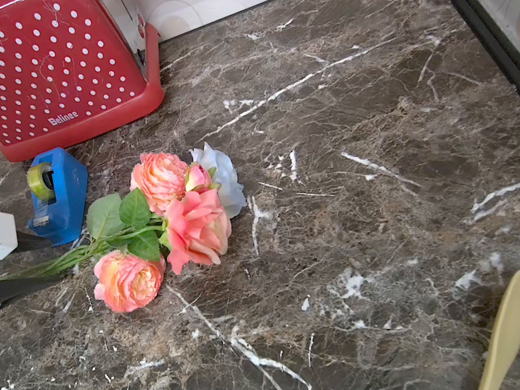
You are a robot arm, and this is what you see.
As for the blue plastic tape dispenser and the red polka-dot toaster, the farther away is the blue plastic tape dispenser.
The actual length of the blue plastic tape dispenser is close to 12 cm.
